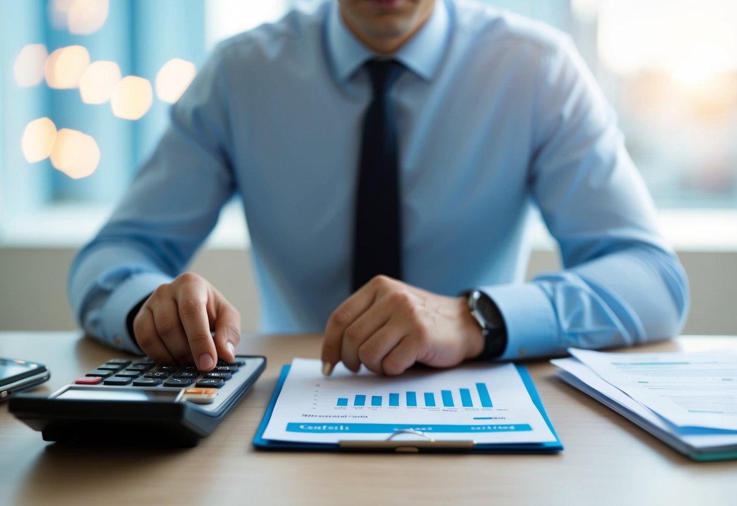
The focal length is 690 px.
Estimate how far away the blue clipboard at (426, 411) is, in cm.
56.2
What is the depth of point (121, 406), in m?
0.58
